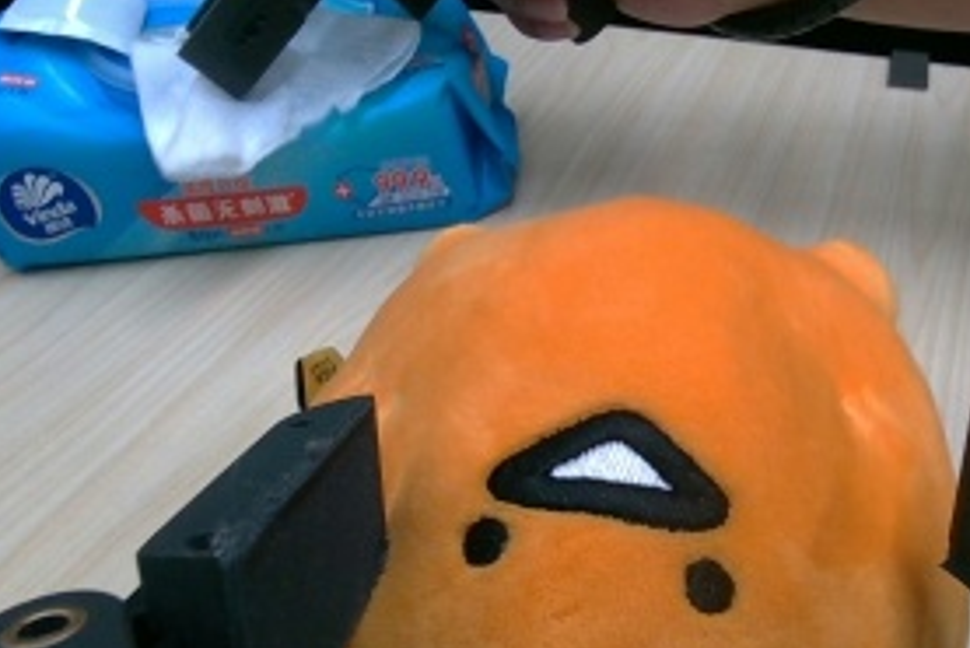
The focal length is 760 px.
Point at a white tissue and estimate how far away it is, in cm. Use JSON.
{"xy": [211, 134], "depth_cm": 25.8}
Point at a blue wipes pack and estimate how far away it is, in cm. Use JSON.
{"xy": [103, 162], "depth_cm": 26.8}
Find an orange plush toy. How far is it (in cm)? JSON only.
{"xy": [660, 632], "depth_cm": 8.1}
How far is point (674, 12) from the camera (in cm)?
28.0
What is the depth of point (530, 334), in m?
0.096
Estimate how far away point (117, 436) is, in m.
0.235
